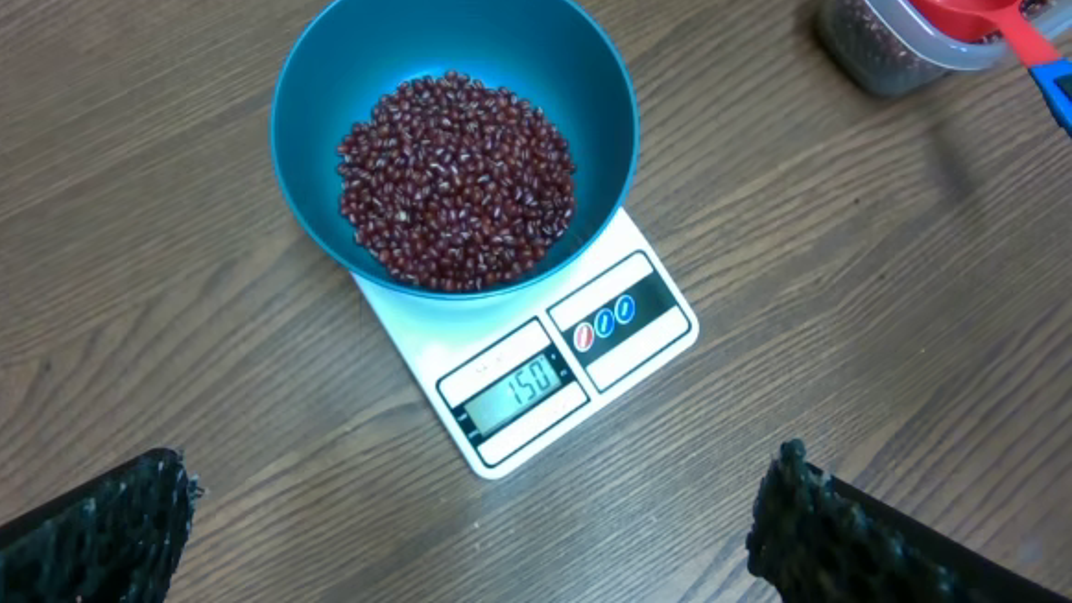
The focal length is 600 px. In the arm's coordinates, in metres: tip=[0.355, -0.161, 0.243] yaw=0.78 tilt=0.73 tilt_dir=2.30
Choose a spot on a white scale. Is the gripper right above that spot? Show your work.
White scale: pixel (524, 356)
Going straight down, the gripper lands at: (460, 454)
Gap right in the picture ≈ 0.034 m
Gap up in the picture ≈ 0.051 m
Picture right, in the arm's axes = (cos(yaw), sin(yaw)) = (cos(0.78), sin(0.78)) = (0.711, 0.703)
Picture up, in the arm's axes = (-sin(yaw), cos(yaw)) = (-0.703, 0.711)
Move = gap right × picture right + gap up × picture up = 0.034 × (0.711, 0.703) + 0.051 × (-0.703, 0.711) = (-0.012, 0.060) m
Target = tip + move = (0.355, -0.161) + (-0.012, 0.060) = (0.343, -0.101) m
Distance to move = √((-0.012)² + 0.060²) = 0.061 m
Lined up (within 0.02 m)? 0.061 ≥ 0.02, so no
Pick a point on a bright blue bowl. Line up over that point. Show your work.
Bright blue bowl: pixel (464, 15)
Going straight down, the gripper lands at: (460, 454)
Gap right in the picture ≈ -0.003 m
Gap up in the picture ≈ 0.223 m
Picture right, in the arm's axes = (cos(yaw), sin(yaw)) = (cos(0.78), sin(0.78)) = (0.711, 0.703)
Picture up, in the arm's axes = (-sin(yaw), cos(yaw)) = (-0.703, 0.711)
Move = gap right × picture right + gap up × picture up = -0.003 × (0.711, 0.703) + 0.223 × (-0.703, 0.711) = (-0.159, 0.156) m
Target = tip + move = (0.355, -0.161) + (-0.159, 0.156) = (0.196, -0.005) m
Distance to move = √((-0.159)² + 0.156²) = 0.223 m
Lined up to begin with (within 0.02 m)? 0.223 ≥ 0.02, so no
